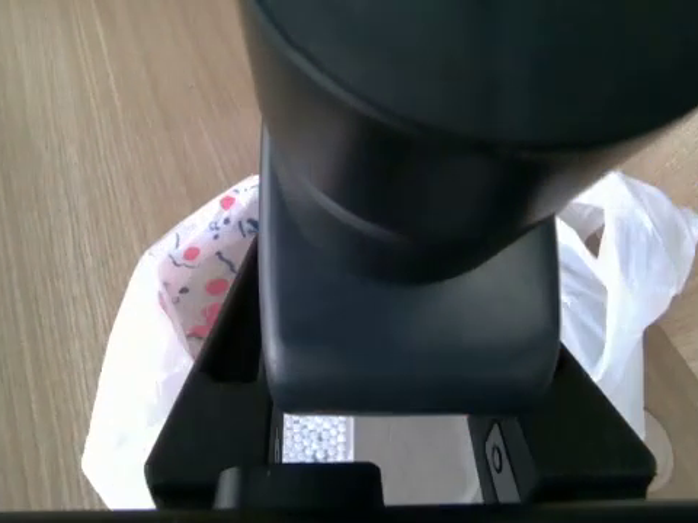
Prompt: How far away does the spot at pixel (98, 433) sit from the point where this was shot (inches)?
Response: The spot at pixel (98, 433) sits about 8.6 inches away.

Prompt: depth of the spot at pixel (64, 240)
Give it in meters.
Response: Roughly 0.360 meters.

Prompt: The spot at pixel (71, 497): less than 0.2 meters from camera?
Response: no

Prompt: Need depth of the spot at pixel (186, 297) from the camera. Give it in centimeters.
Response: Approximately 33.4 centimeters.

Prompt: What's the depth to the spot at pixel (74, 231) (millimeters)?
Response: It's 364 millimeters away.

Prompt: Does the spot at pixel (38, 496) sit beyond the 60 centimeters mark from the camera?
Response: no

